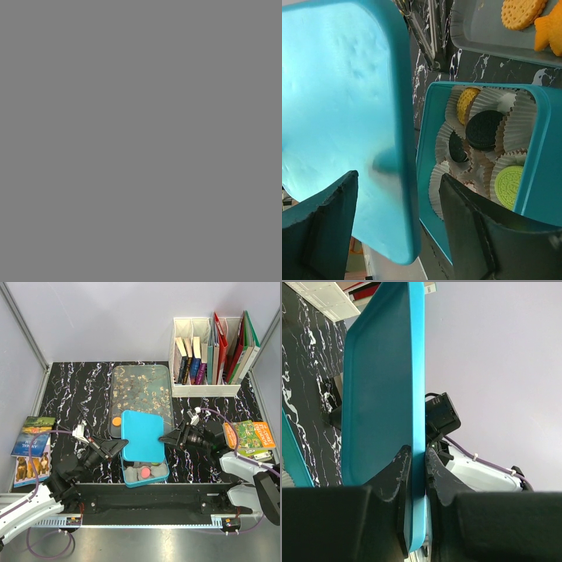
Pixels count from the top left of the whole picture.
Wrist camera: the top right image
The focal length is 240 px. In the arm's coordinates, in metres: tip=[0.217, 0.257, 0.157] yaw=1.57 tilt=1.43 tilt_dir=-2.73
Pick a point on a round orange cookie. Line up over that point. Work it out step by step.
Round orange cookie: at (522, 12)
Where the gripper would land: (396, 176)
Error right in the picture ≈ 0.013 m
Error up in the picture ≈ 0.156 m
Picture right, in the arm's axes = (cos(yaw), sin(yaw)) = (cos(1.57), sin(1.57)) = (0.001, 1.000)
Picture up, in the arm's axes = (-sin(yaw), cos(yaw)) = (-1.000, 0.001)
Move = error right · picture right + error up · picture up = 0.013 · (0.001, 1.000) + 0.156 · (-1.000, 0.001) = (-0.156, 0.013) m
New position = tip + move = (0.217, 0.257) + (-0.156, 0.013) = (0.061, 0.270) m
Length of the move = √((-0.156)² + 0.013²) = 0.157 m
Already lined up (within 0.02 m)? 0.157 ≥ 0.02, so no
